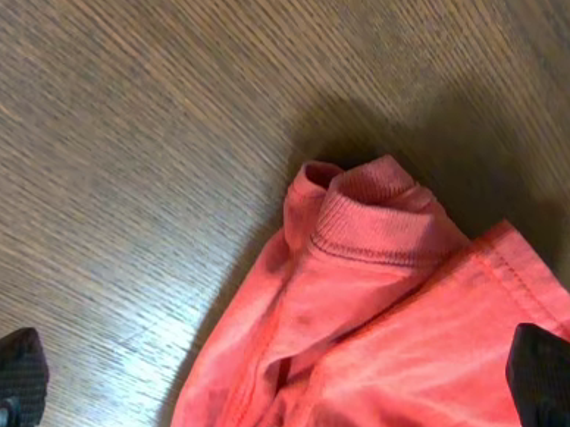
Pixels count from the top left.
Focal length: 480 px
Operator: Need to align with the red-orange cotton T-shirt near [353, 357]: what's my horizontal and vertical correction? Roughly is fine.
Robot: 29 mm to the right and 71 mm down to line up with the red-orange cotton T-shirt near [353, 357].
Operator: How far to go forward till I'm level with the red-orange cotton T-shirt near [353, 357]? Roughly is fine.
Robot: Close to 66 mm.
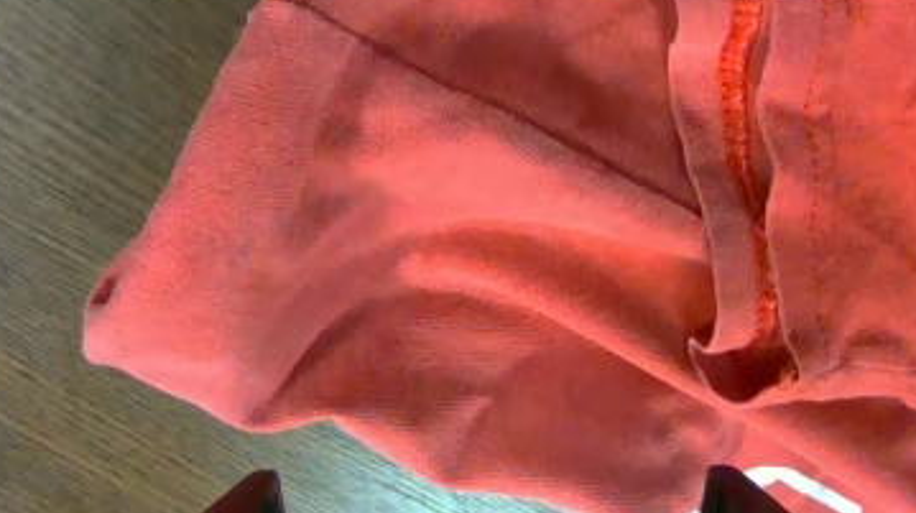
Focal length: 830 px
Operator: Need to align with the red-orange cotton T-shirt near [748, 149]: what's my horizontal and vertical correction? Roughly is fine.
Robot: 48 mm to the right and 14 mm up to line up with the red-orange cotton T-shirt near [748, 149].
Operator: How far to go forward till I'm level with the red-orange cotton T-shirt near [748, 149]? Roughly is fine.
Robot: Close to 77 mm.
